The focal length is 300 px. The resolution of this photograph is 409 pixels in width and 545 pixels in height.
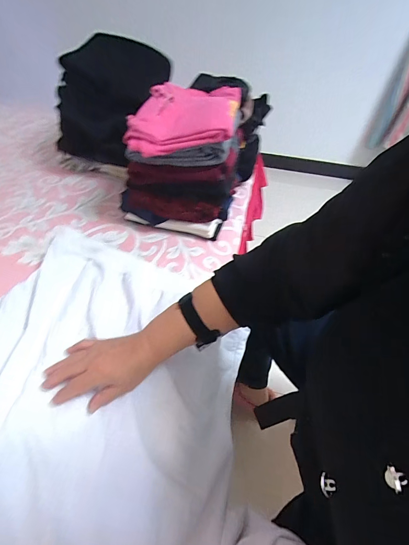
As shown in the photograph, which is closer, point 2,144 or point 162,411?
point 162,411

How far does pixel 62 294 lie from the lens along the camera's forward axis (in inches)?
20.75

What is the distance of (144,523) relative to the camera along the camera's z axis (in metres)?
0.336

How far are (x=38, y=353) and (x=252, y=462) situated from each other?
0.573 metres

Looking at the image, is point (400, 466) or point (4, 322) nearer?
point (400, 466)

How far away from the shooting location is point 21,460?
35.5 cm

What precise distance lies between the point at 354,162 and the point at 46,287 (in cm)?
158.9

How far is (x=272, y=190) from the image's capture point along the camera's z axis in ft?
5.618

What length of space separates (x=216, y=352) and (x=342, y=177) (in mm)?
1489

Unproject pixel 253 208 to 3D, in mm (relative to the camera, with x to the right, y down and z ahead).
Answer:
(194, -254, 1173)

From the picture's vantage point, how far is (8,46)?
121.3cm

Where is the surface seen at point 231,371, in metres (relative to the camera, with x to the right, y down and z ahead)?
(0.050, 0.182, 0.543)

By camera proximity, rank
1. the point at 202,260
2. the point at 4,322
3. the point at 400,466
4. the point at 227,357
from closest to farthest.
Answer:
the point at 400,466
the point at 4,322
the point at 227,357
the point at 202,260

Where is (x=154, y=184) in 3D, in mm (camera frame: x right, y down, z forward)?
(-102, -178, 601)

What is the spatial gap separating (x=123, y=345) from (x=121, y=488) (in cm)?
16.7

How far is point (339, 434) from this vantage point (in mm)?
414

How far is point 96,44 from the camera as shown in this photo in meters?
0.720

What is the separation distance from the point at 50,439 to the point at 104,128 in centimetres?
67.7

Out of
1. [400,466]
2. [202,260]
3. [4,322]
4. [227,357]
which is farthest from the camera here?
[202,260]

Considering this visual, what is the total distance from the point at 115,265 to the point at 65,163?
0.423 metres

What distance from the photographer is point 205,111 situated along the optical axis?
0.557m

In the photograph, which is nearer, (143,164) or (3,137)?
(143,164)

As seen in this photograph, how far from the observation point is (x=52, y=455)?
364 mm
